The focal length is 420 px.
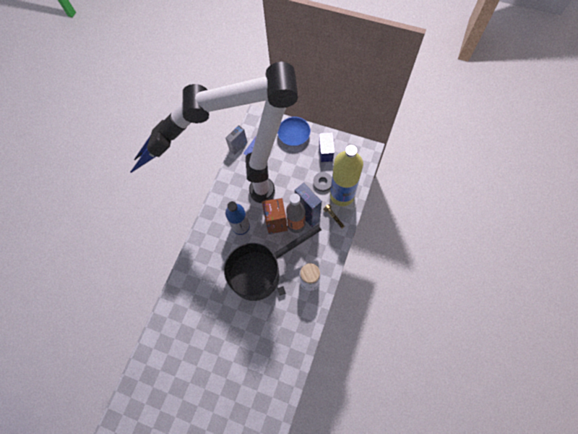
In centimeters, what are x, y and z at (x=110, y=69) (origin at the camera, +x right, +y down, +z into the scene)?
(-111.8, -91.9, 262.4)

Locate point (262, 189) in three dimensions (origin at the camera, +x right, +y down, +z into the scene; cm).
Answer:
(-8.9, -9.3, 140.9)

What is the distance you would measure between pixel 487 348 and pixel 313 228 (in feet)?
3.980

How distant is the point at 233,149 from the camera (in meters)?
1.513

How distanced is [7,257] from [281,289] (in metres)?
1.691

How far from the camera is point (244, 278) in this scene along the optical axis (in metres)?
1.379

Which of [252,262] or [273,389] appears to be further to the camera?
[252,262]

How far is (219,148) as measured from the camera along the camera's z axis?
239.3 cm

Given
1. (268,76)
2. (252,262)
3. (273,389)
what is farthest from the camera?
(252,262)

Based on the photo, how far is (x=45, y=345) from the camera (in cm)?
203.8

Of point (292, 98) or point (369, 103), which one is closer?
point (292, 98)

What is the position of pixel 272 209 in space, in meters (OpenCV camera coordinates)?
(-0.054, -0.024, 1.329)

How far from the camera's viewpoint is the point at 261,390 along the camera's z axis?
1260 mm

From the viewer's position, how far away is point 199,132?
2437 mm

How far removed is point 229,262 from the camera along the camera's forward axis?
4.409 feet

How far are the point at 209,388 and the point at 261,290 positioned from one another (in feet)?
1.083

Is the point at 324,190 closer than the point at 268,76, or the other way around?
the point at 268,76

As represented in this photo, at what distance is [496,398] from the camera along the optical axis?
1.880 meters

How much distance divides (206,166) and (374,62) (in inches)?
46.10

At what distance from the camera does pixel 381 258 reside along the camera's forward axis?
212.9cm

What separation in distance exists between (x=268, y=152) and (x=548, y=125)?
194.9 cm

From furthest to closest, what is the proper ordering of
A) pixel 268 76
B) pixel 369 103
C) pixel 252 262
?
pixel 369 103 → pixel 252 262 → pixel 268 76

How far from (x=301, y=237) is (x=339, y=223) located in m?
0.176
